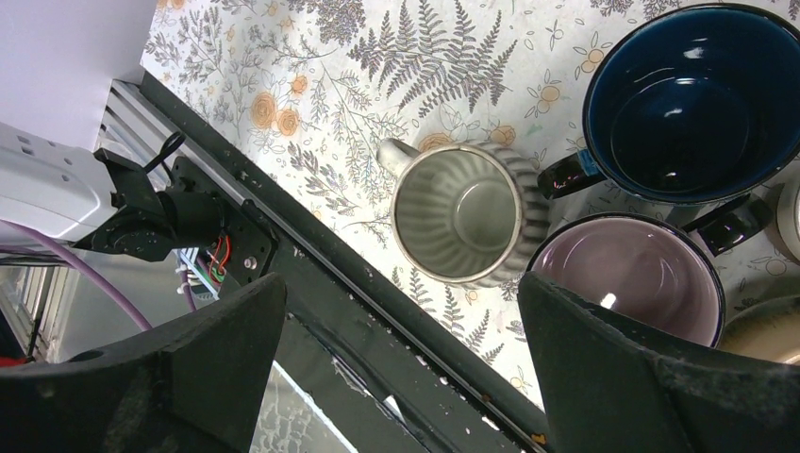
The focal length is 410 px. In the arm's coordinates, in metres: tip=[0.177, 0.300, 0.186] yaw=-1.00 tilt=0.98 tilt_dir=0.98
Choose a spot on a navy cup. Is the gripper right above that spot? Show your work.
Navy cup: pixel (692, 101)
Spot straight below the gripper: (494, 260)
Error right in the image ≈ 0.101 m
Error up in the image ≈ 0.094 m
Image right, in the arm's axes = (cos(yaw), sin(yaw)) = (cos(-1.00), sin(-1.00)) = (0.540, -0.841)
Image up, in the arm's axes = (-sin(yaw), cos(yaw)) = (0.841, 0.540)
Move = error right * image right + error up * image up = 0.101 * (0.540, -0.841) + 0.094 * (0.841, 0.540) = (0.134, -0.034) m
Target = tip + move = (0.177, 0.300) + (0.134, -0.034) = (0.311, 0.266) m
Length of the move = sqrt(0.134^2 + (-0.034)^2) = 0.138 m
Lined up (within 0.02 m)? 0.138 >= 0.02, so no
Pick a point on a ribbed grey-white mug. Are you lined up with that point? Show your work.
Ribbed grey-white mug: pixel (471, 222)
Spot straight below the gripper: (494, 260)
Error right in the image ≈ -0.042 m
Error up in the image ≈ 0.023 m
Image right, in the arm's axes = (cos(yaw), sin(yaw)) = (cos(-1.00), sin(-1.00)) = (0.540, -0.841)
Image up, in the arm's axes = (-sin(yaw), cos(yaw)) = (0.841, 0.540)
Move = error right * image right + error up * image up = -0.042 * (0.540, -0.841) + 0.023 * (0.841, 0.540) = (-0.003, 0.048) m
Target = tip + move = (0.177, 0.300) + (-0.003, 0.048) = (0.174, 0.348) m
Length of the move = sqrt((-0.003)^2 + 0.048^2) = 0.048 m
Lined up (within 0.02 m)? 0.048 >= 0.02, so no
